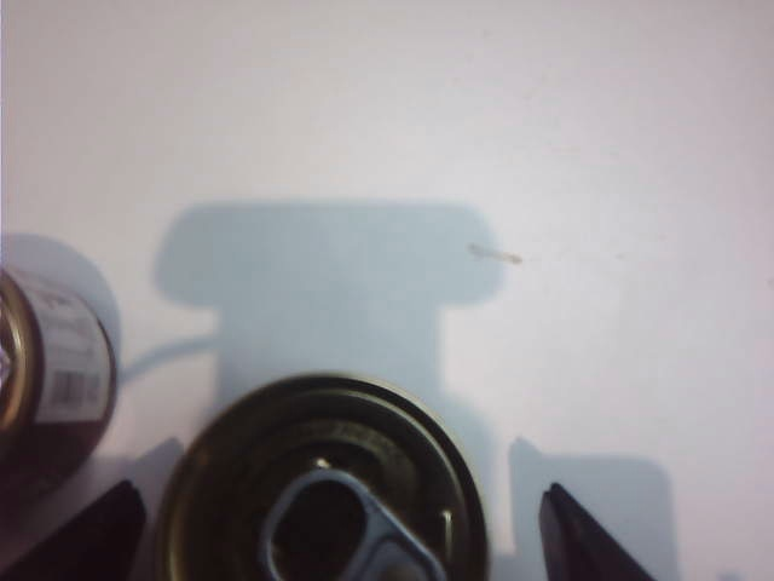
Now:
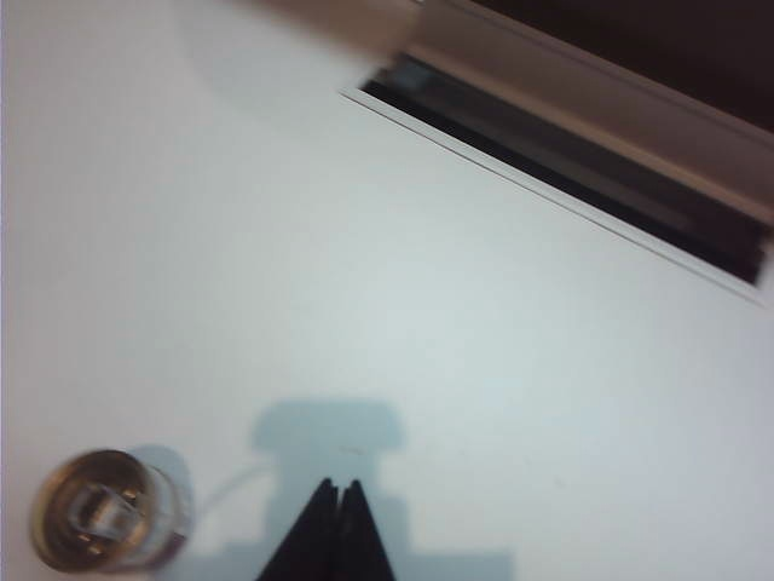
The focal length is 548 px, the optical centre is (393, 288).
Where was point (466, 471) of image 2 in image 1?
[752, 300]
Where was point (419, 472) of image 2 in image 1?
[632, 295]
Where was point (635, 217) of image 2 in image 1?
out of view
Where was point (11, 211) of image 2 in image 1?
out of view
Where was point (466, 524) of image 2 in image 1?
[749, 425]
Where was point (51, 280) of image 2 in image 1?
out of view
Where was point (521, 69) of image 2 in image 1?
out of view
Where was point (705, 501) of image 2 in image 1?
out of view
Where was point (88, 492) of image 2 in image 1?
out of view
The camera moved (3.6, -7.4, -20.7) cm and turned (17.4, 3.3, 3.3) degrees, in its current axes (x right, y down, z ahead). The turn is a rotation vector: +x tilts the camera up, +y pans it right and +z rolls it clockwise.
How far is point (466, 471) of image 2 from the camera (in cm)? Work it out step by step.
Same point in image 1: (752, 300)
Lens distortion: small
With the camera's turn undone = (752, 300) rotated by (-17.4, -3.3, -3.3) degrees = (729, 449)
Shift in x = 729 - 466 = 263 px
Pixels from centre = 729 - 393 = 336 px
Depth = (focal length × move right - pixels from centre × move ahead) / shift = (548 × 3.6 - 336 × (-20.7)) / 263 = (1972.8 - (-6955.2)) / 263 = 8928 / 263 = 33.9 cm
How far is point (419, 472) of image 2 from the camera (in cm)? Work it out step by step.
Same point in image 1: (632, 295)
Lens distortion: small
With the camera's turn undone = (632, 295) rotated by (-17.4, -3.3, -3.3) degrees = (610, 452)
Shift in x = 610 - 419 = 191 px
Pixels from centre = 610 - 393 = 217 px
Depth = (focal length × move right - pixels from centre × move ahead) / shift = (548 × 3.6 - 217 × (-20.7)) / 191 = (1972.8 - (-4491.9)) / 191 = 6464.7 / 191 = 33.8 cm
